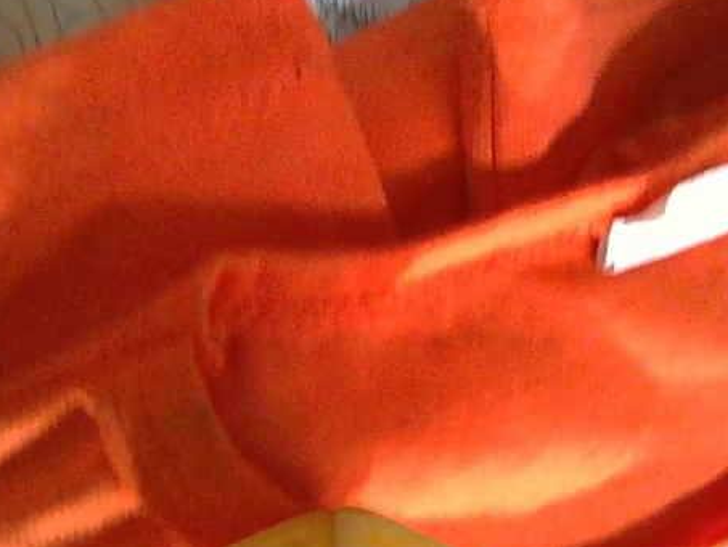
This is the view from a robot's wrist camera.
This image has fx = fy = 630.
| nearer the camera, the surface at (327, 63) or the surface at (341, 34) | the surface at (327, 63) |
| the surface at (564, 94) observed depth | 109 mm |
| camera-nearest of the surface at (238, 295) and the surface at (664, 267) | the surface at (238, 295) |
